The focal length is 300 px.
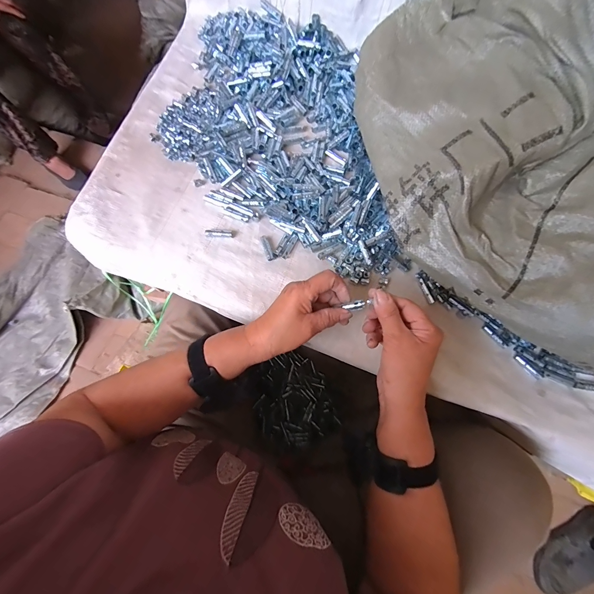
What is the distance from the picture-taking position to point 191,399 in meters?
0.360

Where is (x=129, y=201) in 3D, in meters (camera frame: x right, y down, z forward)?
(-0.271, -0.154, 0.485)

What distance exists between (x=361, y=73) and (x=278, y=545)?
605 millimetres

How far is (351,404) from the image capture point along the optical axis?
680 mm

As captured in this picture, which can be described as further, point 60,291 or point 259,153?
point 60,291

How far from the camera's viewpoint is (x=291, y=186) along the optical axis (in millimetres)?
480

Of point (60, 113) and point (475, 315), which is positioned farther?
point (60, 113)

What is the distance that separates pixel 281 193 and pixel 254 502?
0.420m

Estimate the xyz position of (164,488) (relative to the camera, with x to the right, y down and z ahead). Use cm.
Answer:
(-12.4, 17.9, 28.1)

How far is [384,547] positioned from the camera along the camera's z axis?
31.1 centimetres

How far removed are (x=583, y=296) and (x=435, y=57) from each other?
1.236ft

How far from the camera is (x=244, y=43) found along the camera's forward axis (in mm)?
537

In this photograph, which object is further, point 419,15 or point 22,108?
point 22,108

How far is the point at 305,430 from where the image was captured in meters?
0.667

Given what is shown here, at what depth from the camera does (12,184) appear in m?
1.025

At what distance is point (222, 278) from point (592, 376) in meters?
0.545

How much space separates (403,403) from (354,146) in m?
0.415

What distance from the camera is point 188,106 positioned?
525 mm

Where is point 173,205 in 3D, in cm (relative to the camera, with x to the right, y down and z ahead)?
(-20.2, -15.0, 49.2)

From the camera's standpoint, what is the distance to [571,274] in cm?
32.5

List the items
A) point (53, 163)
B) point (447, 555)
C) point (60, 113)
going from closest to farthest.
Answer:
point (447, 555)
point (53, 163)
point (60, 113)

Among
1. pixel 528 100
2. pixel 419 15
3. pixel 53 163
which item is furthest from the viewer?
pixel 53 163

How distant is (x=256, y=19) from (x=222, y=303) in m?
0.507
